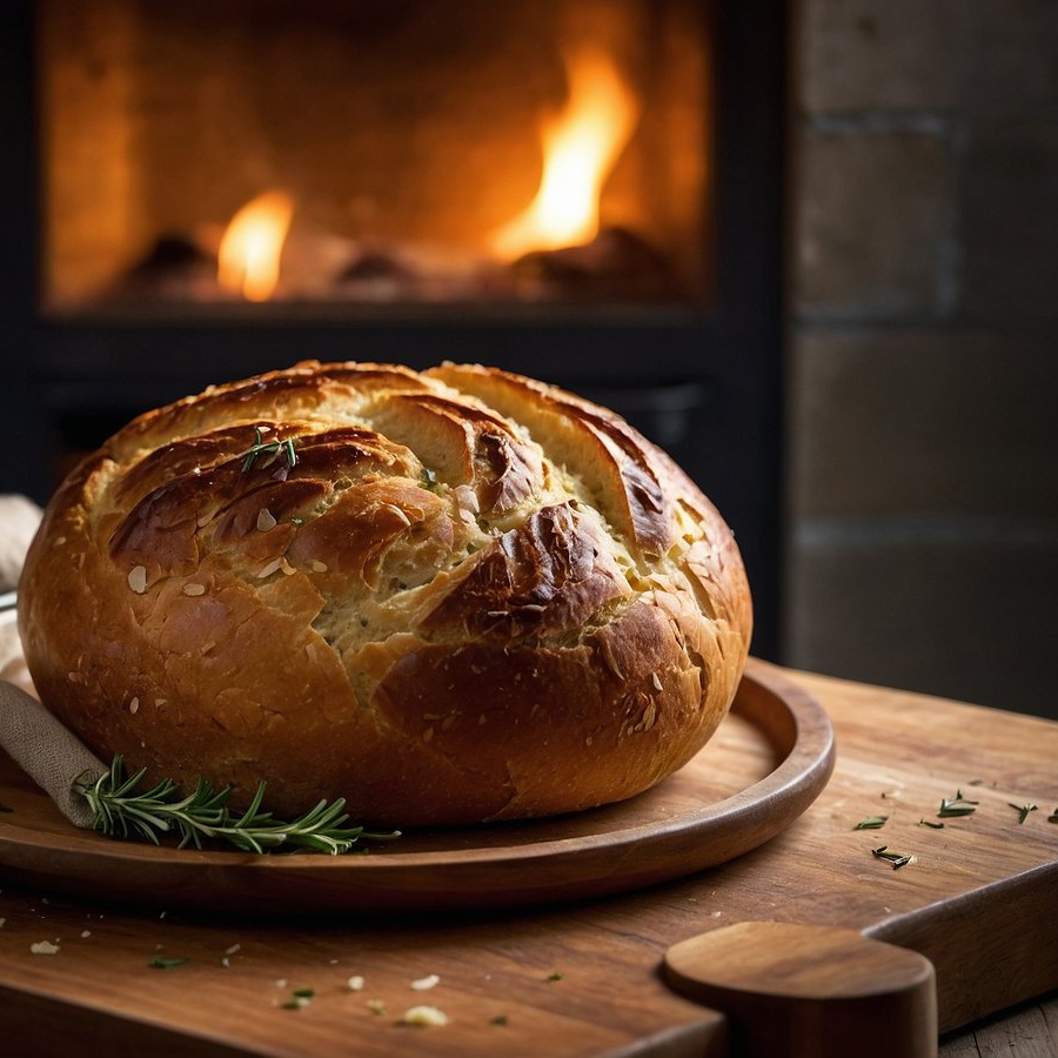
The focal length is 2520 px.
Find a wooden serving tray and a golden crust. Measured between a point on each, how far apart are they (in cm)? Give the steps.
Wooden serving tray: at (390, 875), depth: about 67.9 cm
Golden crust: at (387, 594), depth: about 73.0 cm
Difference across the image: about 7.4 cm
Depth difference = 73.0 - 67.9 = 5.1 cm
Distance = sqrt(difference across the image^2 + depth difference^2) = sqrt(7.4^2 + 5.1^2) = 9.0 cm
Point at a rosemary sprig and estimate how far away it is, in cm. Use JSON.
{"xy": [209, 816], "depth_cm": 71.6}
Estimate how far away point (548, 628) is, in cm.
72.7
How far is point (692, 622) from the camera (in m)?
0.763
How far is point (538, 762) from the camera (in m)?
0.726
